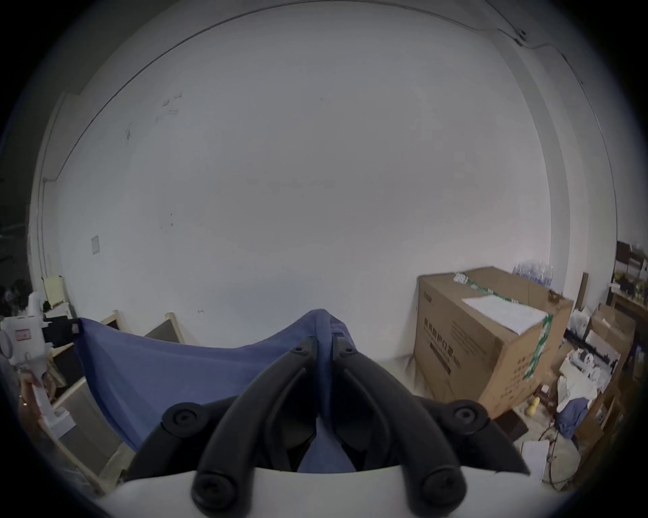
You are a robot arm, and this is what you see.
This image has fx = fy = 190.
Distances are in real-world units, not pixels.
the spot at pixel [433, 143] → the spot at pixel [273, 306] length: 121.0 cm.
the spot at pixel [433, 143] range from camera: 78.1 cm.
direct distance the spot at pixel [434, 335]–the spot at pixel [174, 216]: 147.0 cm.
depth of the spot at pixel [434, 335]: 68.5 cm.
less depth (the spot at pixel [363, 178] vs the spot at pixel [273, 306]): The spot at pixel [363, 178].
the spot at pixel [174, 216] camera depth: 89.1 cm.
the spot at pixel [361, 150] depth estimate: 81.3 cm.
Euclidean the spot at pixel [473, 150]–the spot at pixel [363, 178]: 73.1 cm.
